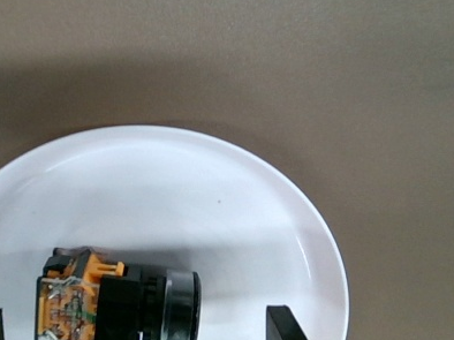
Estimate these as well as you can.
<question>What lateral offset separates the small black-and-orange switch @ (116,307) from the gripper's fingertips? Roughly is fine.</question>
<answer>8 mm left.</answer>
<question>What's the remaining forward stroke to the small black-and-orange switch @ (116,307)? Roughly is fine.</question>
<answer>16 mm.</answer>
